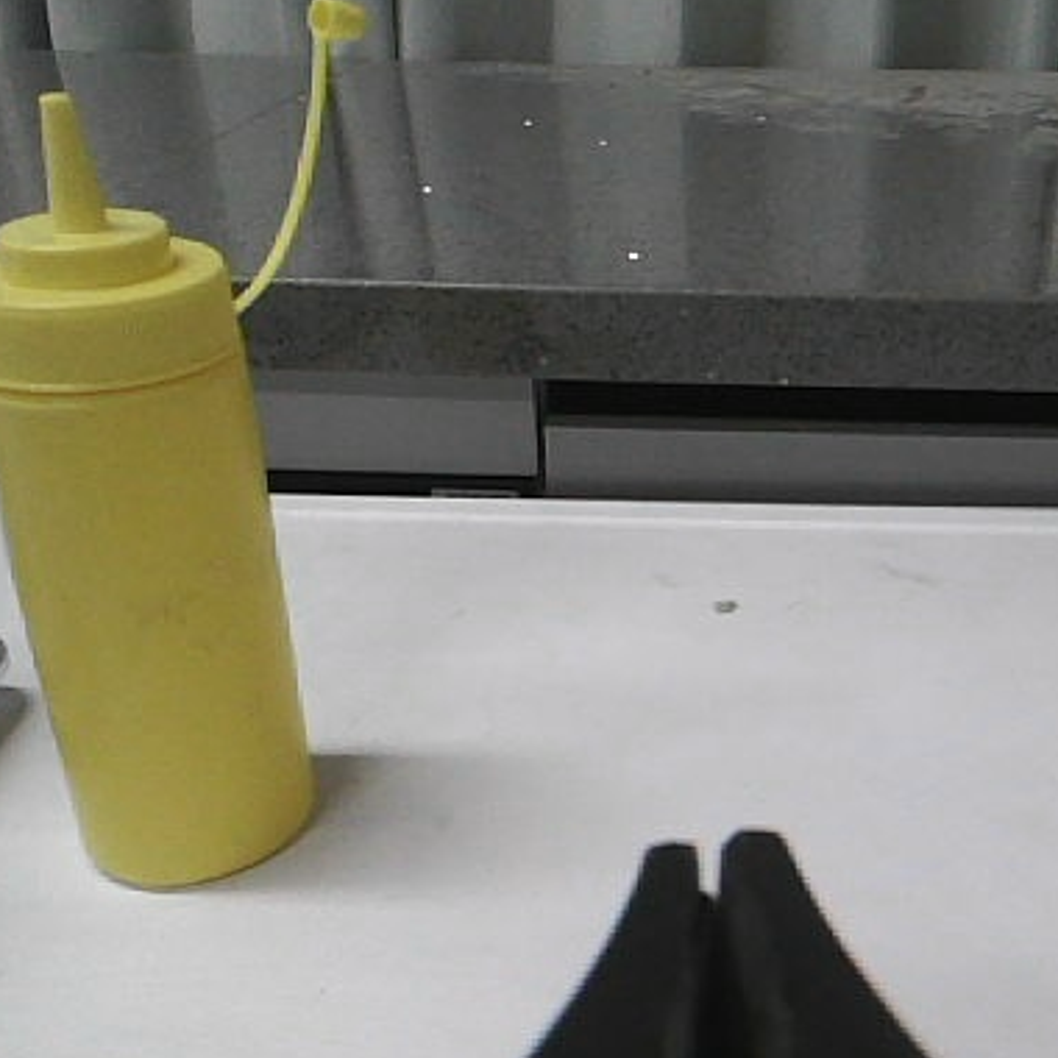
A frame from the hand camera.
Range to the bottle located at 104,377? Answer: 12.1 inches
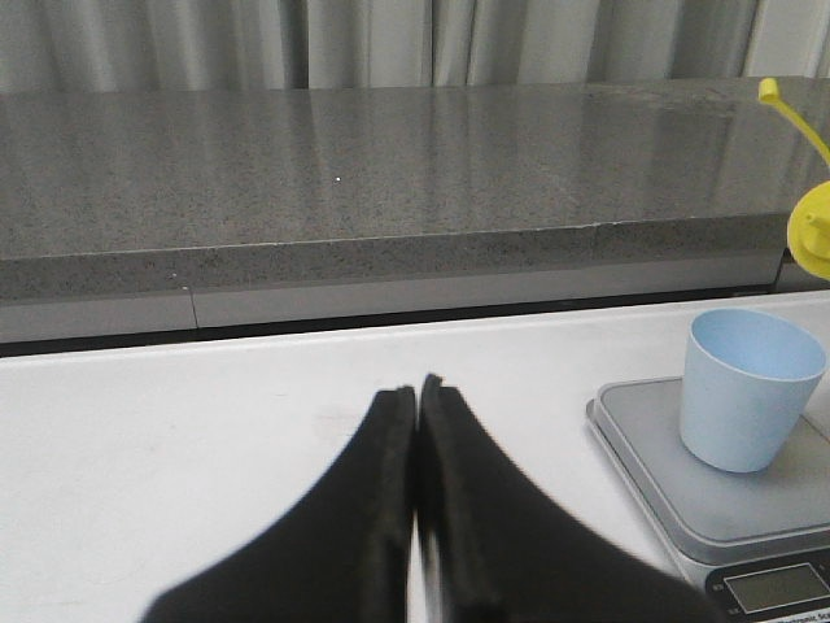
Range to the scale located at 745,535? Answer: 14.1 inches
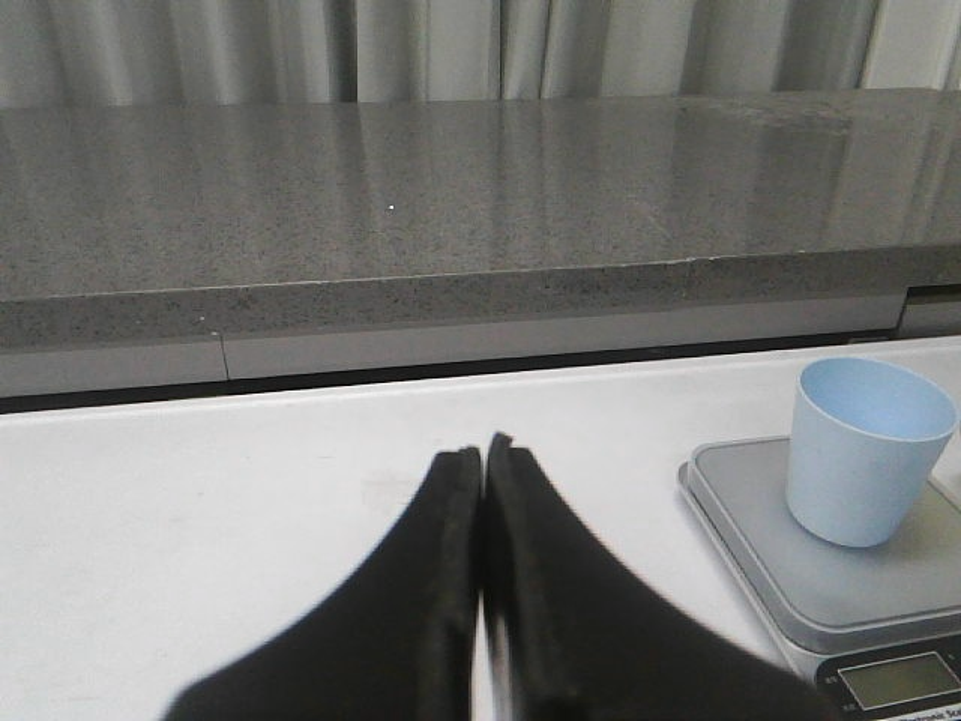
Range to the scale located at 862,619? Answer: 14.1 inches
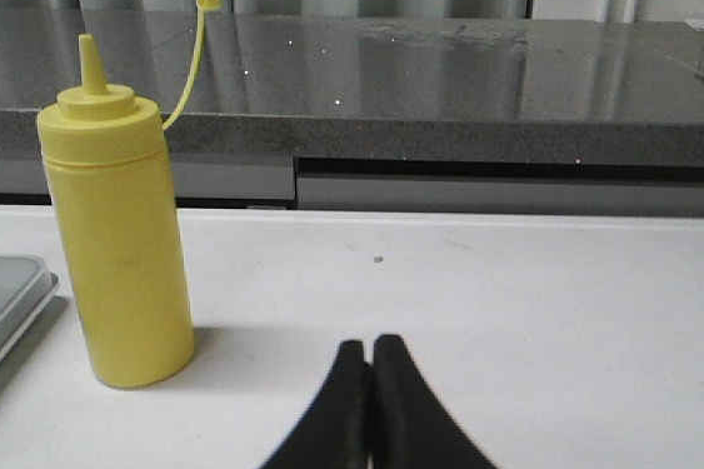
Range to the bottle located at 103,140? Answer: 12.2 inches
